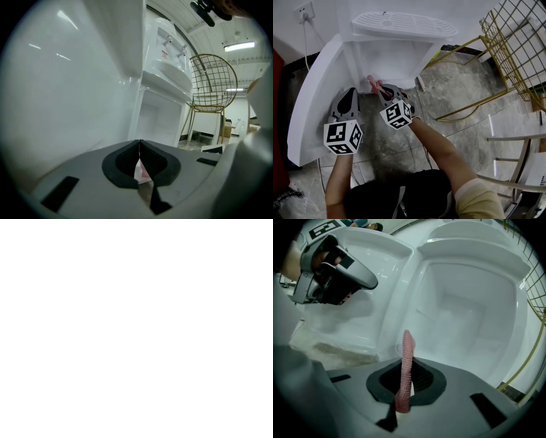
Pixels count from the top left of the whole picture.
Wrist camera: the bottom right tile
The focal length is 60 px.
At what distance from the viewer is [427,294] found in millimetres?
191

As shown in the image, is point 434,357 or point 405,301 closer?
point 405,301

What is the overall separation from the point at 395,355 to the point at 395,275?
23.2 centimetres

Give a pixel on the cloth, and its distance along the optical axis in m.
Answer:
(406, 356), 0.085 m

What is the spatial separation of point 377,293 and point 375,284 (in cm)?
6.4

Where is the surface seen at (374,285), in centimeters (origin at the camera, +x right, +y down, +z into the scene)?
(-6.7, -7.8, 10.1)

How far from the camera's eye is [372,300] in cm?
16.0

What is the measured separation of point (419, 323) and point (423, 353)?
0.404 feet

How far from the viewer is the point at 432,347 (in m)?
0.280

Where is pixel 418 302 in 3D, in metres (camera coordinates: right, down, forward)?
(0.025, -0.070, 0.179)

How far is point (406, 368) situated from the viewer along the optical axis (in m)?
0.080

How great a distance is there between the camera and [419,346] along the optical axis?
27.3 cm

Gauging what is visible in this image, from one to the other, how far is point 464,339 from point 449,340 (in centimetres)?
6.4

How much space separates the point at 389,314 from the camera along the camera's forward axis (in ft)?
0.538

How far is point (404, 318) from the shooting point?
17.4 cm

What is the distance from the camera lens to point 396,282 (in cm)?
14.6

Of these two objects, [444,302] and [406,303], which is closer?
[406,303]

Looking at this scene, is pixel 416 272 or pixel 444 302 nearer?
pixel 416 272
